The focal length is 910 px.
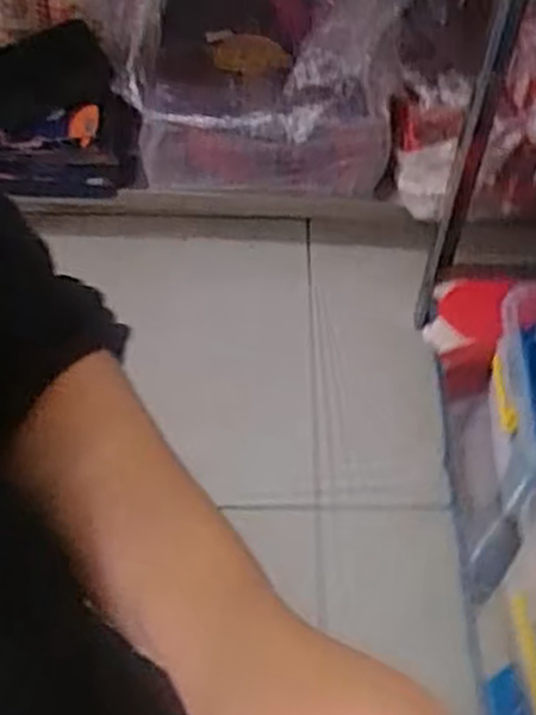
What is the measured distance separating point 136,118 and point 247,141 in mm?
186

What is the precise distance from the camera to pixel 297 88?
1460 mm

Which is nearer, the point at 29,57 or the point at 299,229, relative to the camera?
the point at 29,57

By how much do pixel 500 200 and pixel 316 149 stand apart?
338 millimetres

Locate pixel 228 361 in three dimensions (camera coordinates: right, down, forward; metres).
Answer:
(-0.075, 0.005, 1.738)

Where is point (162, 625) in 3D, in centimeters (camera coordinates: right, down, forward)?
(-3.5, 8.9, 32.2)

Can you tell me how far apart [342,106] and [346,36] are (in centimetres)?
11.4

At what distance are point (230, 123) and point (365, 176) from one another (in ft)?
0.901

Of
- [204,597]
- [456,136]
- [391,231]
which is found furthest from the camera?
[391,231]

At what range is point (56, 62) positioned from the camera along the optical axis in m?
1.476

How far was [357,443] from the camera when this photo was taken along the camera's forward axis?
160.9 cm

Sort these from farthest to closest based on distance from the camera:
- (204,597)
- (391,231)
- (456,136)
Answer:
1. (391,231)
2. (456,136)
3. (204,597)

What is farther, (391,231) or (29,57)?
(391,231)

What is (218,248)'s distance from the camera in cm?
179.4

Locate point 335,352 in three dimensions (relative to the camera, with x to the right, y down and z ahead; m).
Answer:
(0.123, -0.012, 1.662)

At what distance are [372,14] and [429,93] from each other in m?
0.190

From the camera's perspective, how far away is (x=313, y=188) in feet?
5.363

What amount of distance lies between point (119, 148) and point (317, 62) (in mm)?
371

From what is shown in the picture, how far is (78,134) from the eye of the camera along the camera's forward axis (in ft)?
4.933

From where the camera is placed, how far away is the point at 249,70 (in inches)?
60.00

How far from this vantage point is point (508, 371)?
124.1cm

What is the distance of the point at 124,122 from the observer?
147.5 cm

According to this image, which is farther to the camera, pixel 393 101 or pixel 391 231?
pixel 391 231
